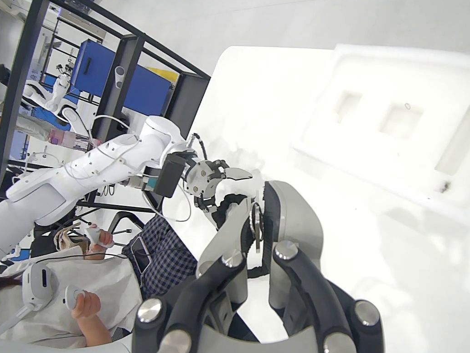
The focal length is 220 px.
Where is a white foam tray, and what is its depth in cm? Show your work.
Position in the image: (418, 124)
Endpoints: (389, 192), (449, 55)
Apparent span = √((449 − 389)² + (192 − 55)²) = 150 px
True span ≈ 20.3 cm
Depth = focal length × true span ÷ apparent span = 220 × 20.3 ÷ 150 = 29.8 cm
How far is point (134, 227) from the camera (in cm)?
211.0
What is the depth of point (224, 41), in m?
1.684
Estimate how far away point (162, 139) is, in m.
0.460
